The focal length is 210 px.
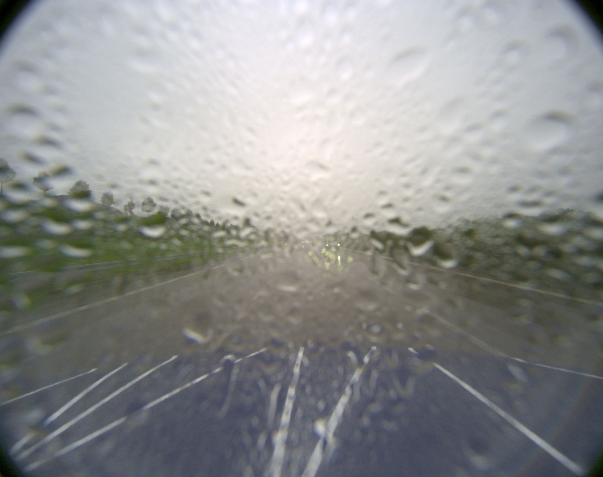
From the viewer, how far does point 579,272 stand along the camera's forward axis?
586 cm

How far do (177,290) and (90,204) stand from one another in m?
59.0

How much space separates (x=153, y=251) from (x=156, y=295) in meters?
15.1

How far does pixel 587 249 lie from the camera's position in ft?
20.7

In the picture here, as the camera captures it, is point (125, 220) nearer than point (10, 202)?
No

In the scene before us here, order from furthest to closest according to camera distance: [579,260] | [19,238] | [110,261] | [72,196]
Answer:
[72,196], [19,238], [110,261], [579,260]

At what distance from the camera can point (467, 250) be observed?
1052cm

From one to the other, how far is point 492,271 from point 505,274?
1.29 ft

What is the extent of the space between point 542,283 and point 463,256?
3.60 metres

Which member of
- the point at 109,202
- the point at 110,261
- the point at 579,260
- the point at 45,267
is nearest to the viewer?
the point at 579,260

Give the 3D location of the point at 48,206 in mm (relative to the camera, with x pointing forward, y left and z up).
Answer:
(30585, 36752, 4947)

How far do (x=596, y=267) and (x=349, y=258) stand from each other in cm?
1172

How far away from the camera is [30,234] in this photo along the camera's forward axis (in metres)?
21.3

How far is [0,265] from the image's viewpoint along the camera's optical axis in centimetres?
940

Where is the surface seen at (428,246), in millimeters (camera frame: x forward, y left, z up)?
(13217, -7881, -327)

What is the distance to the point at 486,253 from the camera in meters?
9.46

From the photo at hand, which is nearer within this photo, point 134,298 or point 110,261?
point 134,298

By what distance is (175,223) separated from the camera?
5852 centimetres

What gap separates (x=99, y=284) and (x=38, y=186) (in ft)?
142

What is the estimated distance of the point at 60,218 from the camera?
2844 cm

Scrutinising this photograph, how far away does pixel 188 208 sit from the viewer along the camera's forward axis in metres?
69.1

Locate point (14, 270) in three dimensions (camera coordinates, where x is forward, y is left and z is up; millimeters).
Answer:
(9306, 12672, -1324)
